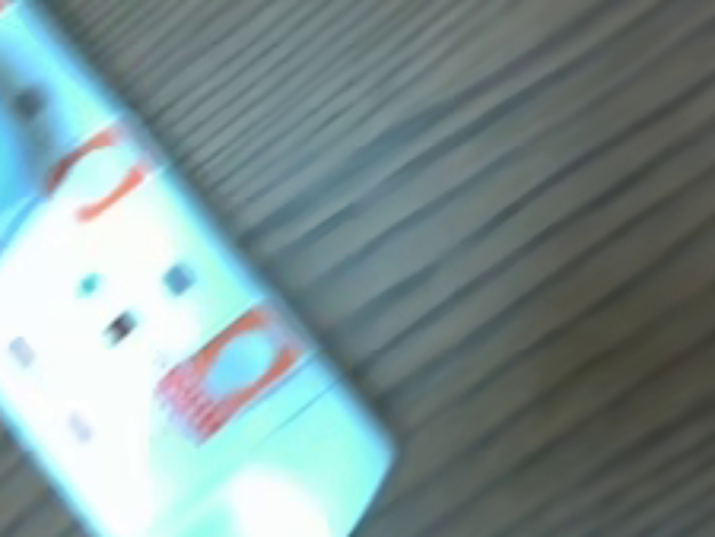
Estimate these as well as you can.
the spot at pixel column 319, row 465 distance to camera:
23.0 cm
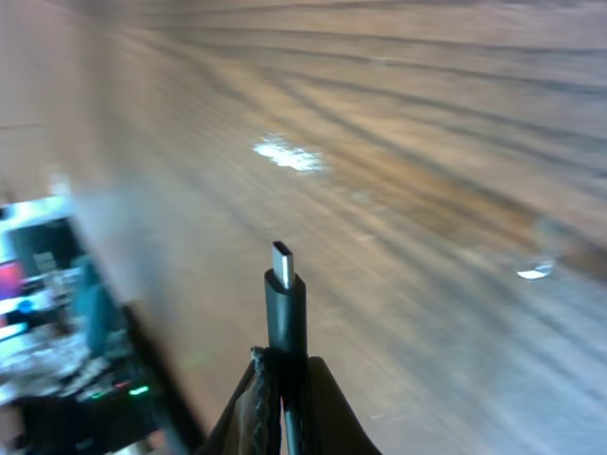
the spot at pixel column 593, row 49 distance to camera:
7.4 cm
